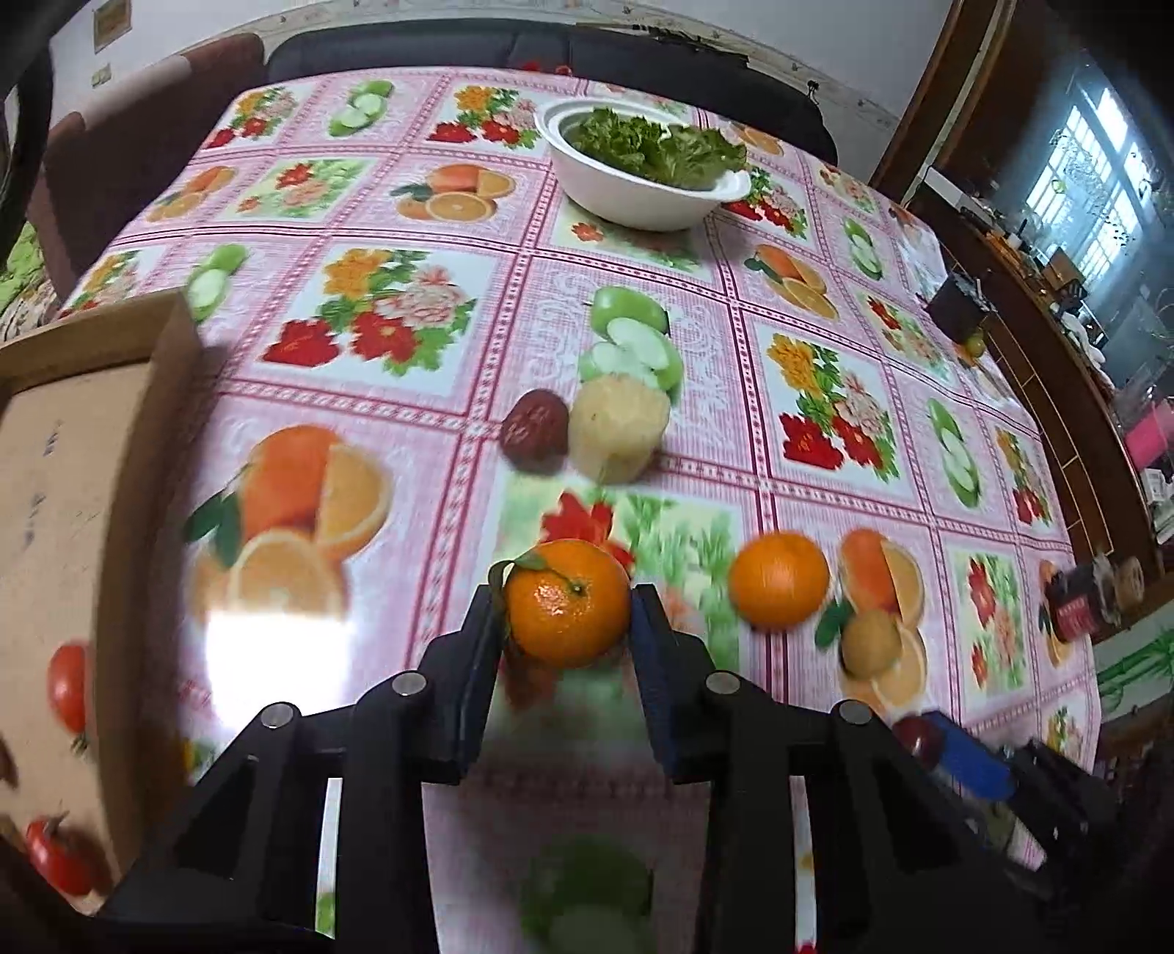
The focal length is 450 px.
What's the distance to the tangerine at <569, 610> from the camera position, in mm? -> 104mm
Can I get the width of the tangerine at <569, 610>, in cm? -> 3.1cm
